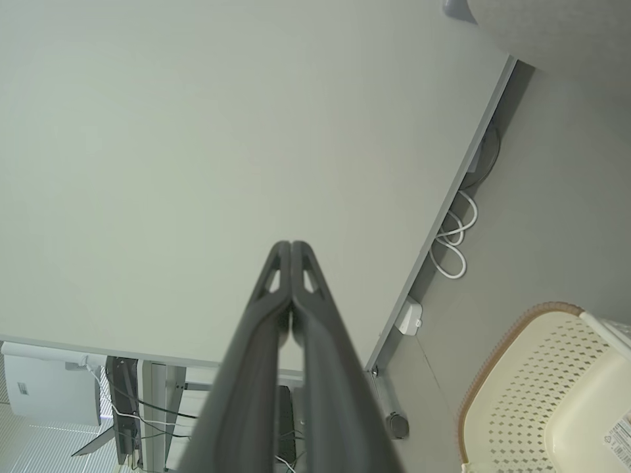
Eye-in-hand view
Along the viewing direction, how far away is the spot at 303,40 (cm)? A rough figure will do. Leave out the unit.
55

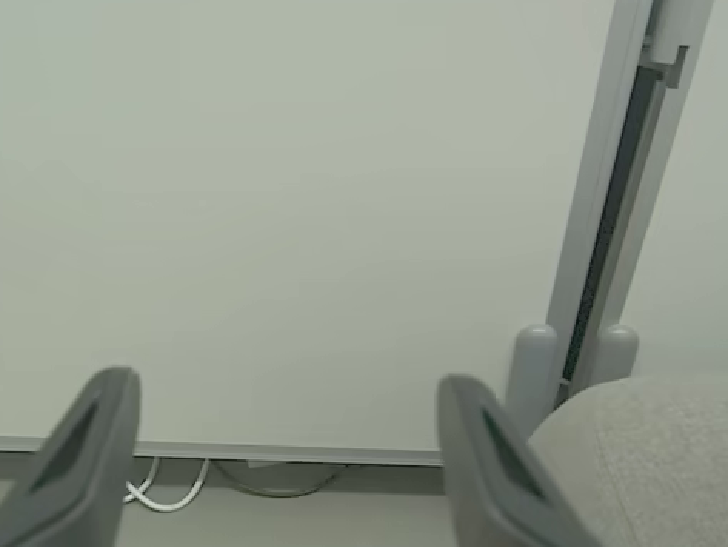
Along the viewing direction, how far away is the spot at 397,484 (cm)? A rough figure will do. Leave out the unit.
88

